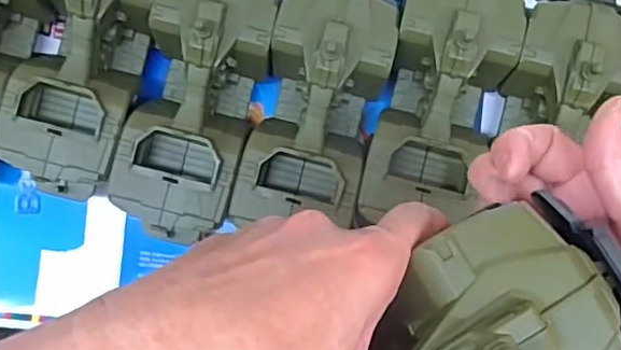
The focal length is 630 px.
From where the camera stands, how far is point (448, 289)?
20.3 centimetres

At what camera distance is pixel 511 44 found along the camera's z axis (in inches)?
15.65

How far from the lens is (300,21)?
0.404 metres

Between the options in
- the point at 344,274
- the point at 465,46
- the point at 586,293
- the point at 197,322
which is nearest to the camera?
the point at 197,322

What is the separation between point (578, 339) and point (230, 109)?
0.299m

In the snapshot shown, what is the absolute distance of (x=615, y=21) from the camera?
39.6 cm

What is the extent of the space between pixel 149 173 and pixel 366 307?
256 mm

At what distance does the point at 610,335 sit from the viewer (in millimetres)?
203

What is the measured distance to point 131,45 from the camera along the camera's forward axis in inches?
17.60

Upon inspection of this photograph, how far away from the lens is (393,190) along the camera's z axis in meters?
0.402

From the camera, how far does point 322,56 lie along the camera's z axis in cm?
38.8

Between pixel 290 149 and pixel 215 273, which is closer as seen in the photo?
pixel 215 273

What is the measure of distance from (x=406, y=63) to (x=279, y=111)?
3.79 inches

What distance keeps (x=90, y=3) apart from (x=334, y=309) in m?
0.301

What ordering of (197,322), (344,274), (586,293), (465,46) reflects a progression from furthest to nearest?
(465,46) > (586,293) > (344,274) > (197,322)

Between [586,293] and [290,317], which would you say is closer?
[290,317]

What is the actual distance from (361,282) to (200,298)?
49 mm

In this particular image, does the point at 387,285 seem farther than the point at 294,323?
Yes

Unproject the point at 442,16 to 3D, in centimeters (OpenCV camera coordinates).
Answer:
(8.5, -10.1, 39.8)

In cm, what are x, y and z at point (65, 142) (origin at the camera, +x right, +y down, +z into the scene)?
(-15.8, -2.1, 40.9)

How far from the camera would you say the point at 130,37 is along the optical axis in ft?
1.462

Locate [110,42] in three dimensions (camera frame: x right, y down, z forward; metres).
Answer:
(-0.137, -0.091, 0.433)

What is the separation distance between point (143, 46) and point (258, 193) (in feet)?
0.460
